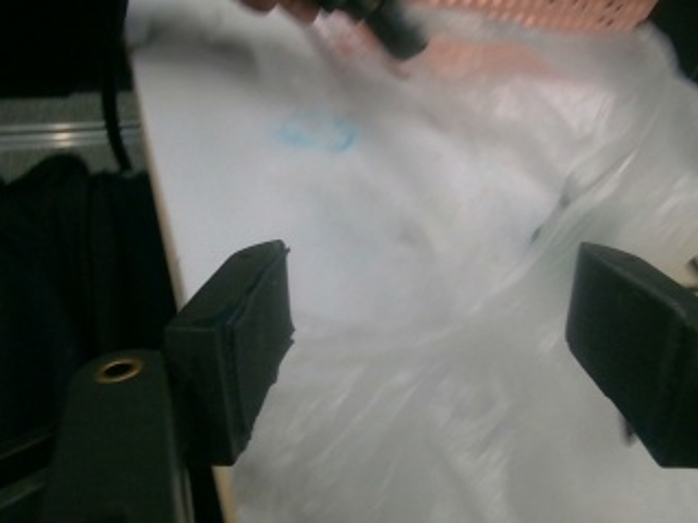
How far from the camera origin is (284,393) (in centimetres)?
20.4

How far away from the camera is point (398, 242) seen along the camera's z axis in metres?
0.270

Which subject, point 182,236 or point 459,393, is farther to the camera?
point 182,236

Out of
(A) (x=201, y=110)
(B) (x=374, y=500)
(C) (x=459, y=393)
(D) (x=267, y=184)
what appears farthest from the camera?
(A) (x=201, y=110)

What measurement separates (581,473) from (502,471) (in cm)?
3.6

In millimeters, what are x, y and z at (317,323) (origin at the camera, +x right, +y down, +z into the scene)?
(-15, 30, 229)

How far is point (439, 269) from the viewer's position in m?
0.262

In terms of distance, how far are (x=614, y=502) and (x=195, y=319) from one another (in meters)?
0.202

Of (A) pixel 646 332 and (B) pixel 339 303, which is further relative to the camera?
(B) pixel 339 303

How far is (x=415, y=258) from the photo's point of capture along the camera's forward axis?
0.868 ft

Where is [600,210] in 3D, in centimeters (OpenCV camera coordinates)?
(17.8, -3.6, 31.9)

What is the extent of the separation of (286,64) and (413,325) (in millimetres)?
253

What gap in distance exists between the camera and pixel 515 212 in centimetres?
30.5

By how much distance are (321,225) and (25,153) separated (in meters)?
0.997

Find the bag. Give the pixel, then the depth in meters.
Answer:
(539, 251), 0.283 meters

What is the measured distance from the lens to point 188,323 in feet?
0.229

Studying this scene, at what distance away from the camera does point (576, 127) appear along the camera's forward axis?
0.393 m

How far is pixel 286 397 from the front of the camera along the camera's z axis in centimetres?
20.3
